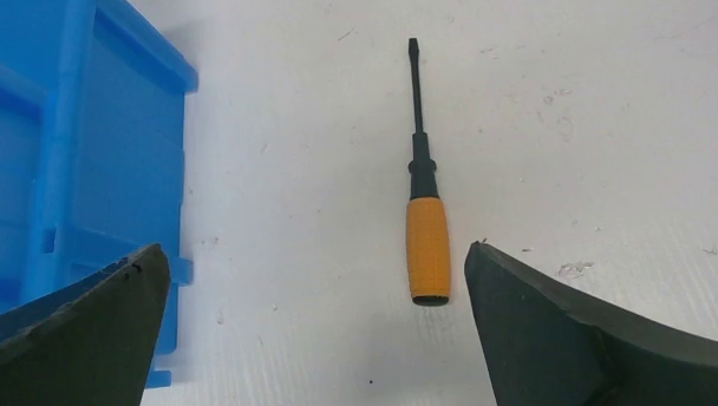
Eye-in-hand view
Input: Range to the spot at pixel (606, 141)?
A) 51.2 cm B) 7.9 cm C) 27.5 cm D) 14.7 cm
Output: C
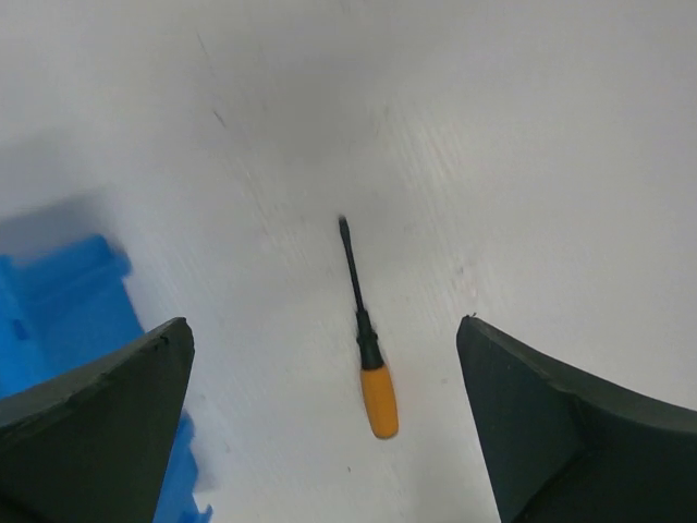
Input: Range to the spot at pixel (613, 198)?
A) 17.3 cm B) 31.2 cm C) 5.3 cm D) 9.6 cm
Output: B
